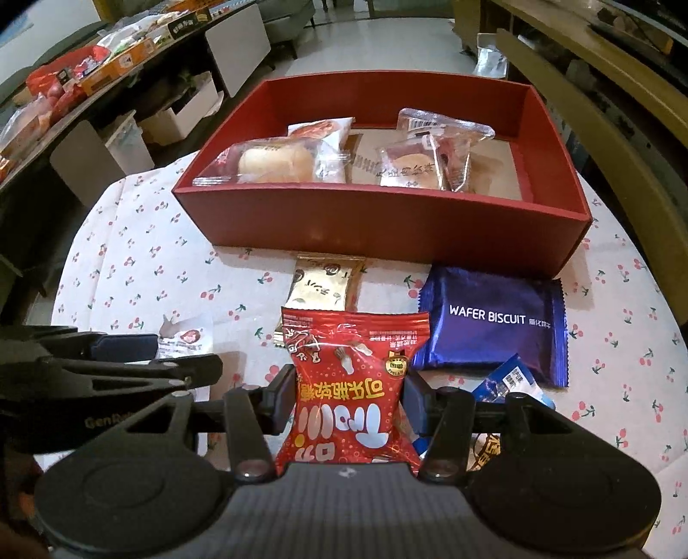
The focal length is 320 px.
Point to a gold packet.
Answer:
(327,284)

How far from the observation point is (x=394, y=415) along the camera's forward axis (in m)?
0.12

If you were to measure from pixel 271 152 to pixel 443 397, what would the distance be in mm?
187

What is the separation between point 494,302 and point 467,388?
57 mm

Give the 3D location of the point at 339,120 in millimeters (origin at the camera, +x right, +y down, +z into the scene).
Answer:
(-8, -178, 283)

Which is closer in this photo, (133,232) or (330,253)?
(330,253)

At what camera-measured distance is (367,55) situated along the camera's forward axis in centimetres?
116.4

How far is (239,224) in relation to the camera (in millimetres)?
228

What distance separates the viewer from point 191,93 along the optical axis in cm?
69.5

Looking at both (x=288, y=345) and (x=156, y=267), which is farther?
(x=156, y=267)

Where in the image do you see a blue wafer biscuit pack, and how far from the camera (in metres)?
(495, 318), 0.184 metres

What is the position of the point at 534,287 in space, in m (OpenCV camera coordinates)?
(0.126, -0.009, 0.190)

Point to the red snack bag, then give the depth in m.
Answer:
(351, 391), 0.131 m

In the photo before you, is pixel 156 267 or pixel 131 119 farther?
pixel 131 119

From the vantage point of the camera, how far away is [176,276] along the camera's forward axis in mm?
254

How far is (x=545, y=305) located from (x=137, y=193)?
446 millimetres

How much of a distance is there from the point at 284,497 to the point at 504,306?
180 mm

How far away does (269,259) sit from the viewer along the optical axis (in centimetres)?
24.7

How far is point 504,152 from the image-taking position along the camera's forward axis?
0.27 metres

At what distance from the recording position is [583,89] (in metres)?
0.28
